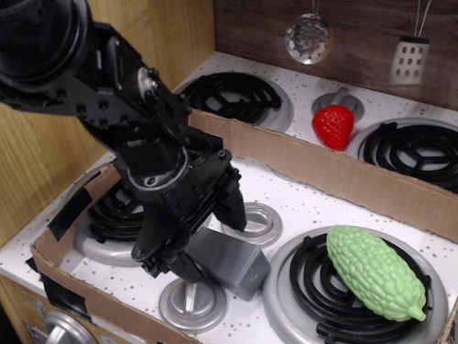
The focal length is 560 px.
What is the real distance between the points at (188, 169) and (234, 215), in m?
0.083
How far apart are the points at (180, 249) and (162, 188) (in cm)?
6.2
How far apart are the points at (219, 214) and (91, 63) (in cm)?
20.9
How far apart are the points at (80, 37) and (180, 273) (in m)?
0.208
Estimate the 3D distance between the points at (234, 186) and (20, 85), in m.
0.199
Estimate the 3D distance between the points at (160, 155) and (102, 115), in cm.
5.1
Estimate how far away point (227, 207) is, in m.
0.415
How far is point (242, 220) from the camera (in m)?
0.430
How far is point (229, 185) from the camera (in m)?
0.403
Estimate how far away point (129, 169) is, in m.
0.358
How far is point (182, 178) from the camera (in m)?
0.360
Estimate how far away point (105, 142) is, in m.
0.328
